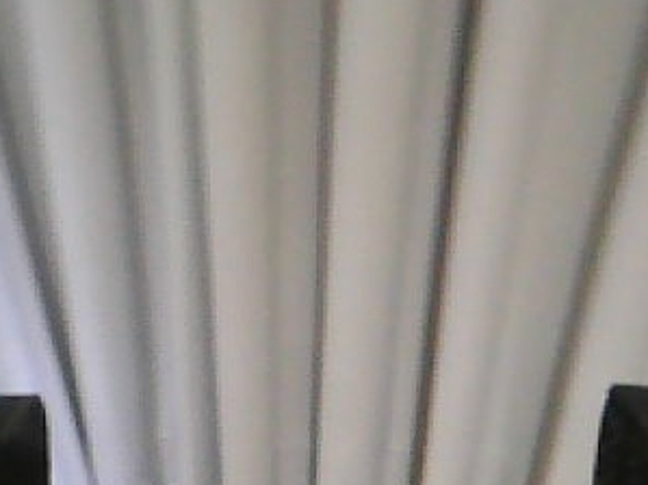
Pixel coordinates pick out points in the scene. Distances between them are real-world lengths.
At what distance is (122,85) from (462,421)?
1.573ft

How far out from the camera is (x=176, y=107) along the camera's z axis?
86.2 centimetres

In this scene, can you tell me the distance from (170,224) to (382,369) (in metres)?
0.270

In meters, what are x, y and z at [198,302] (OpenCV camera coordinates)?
(-0.116, 0.055, 1.006)

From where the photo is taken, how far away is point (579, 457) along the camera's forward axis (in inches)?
43.59

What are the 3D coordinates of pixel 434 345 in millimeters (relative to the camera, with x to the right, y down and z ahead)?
(108, 99, 1044)

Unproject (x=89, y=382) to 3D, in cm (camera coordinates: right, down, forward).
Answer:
(-22.8, 13.6, 105.8)

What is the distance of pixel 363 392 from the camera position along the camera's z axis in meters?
1.078

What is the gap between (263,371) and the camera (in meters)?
1.044

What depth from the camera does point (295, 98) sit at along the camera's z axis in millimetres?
886

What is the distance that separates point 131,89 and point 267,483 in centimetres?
48.2

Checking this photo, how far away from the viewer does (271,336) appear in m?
1.026

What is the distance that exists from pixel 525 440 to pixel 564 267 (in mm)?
253

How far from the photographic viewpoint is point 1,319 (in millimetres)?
1020

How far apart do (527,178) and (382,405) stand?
321 millimetres

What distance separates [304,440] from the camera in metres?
1.166

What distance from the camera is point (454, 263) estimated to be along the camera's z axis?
95.6 centimetres

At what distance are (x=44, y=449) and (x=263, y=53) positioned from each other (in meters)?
0.731

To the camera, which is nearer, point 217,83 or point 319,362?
point 217,83

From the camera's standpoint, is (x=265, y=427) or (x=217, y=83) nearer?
(x=217, y=83)
